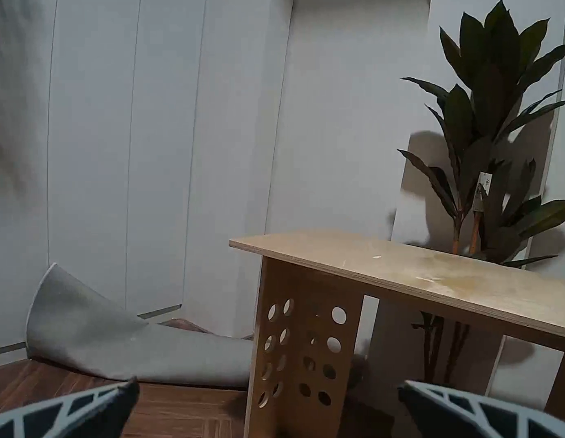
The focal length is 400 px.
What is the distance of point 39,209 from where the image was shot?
1.598 metres

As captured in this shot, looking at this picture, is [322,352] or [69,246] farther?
[69,246]

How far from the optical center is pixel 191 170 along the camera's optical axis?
2280 mm

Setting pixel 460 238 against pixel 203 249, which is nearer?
pixel 460 238

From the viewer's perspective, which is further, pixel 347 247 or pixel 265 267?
pixel 347 247

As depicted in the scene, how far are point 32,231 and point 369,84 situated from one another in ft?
5.274

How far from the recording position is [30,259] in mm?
1588

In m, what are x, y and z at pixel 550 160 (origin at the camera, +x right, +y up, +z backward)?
(1.003, 0.235, -1.427)

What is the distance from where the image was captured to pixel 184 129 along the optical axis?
220.0cm

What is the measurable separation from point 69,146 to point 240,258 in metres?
0.975

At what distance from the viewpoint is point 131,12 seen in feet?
5.944

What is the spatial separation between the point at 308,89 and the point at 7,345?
1.837 m

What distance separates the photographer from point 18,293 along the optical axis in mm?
1555

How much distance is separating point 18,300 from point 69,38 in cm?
111.8

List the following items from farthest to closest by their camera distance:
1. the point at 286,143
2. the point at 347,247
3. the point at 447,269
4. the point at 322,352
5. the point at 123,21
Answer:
the point at 286,143 > the point at 123,21 > the point at 322,352 > the point at 347,247 > the point at 447,269

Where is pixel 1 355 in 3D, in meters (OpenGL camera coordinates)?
(-1.215, -0.562, -1.515)

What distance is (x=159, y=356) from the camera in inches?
66.50

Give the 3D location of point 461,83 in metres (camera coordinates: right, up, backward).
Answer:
(0.652, 0.504, -1.455)

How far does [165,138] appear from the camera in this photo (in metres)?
2.102

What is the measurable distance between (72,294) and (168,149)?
896 mm

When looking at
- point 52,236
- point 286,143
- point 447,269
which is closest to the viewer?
point 447,269

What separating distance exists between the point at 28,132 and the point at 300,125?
1.240m

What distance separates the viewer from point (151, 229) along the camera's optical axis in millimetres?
2113
